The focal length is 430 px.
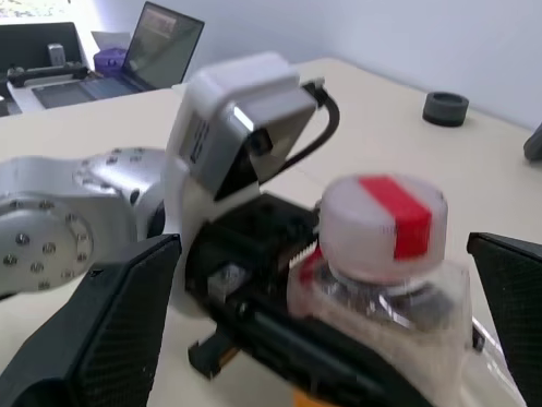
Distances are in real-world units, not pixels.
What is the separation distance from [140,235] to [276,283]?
8.4 cm

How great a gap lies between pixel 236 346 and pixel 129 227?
89 millimetres

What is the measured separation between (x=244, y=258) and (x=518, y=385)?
10.6 cm

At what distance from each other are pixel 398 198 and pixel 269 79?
0.202ft

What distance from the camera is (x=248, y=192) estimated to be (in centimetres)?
18.3

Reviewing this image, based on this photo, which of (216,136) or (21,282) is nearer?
(216,136)

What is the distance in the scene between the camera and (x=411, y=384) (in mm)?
125

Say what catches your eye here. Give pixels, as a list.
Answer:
- clear plastic bottle [381, 306]

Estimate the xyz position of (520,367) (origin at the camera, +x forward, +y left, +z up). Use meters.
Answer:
(0.081, -0.049, -0.032)

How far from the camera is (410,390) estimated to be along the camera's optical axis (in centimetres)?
12.3

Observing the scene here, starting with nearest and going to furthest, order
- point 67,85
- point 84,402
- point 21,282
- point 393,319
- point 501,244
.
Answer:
point 84,402 < point 501,244 < point 393,319 < point 21,282 < point 67,85

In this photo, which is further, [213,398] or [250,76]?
[213,398]

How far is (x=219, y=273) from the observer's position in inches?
6.58

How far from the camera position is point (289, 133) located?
15.9 cm

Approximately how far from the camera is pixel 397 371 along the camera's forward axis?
126 millimetres

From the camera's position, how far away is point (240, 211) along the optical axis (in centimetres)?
18.5

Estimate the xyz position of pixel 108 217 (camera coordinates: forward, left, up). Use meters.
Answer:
(0.212, 0.079, -0.007)

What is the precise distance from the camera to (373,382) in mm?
123
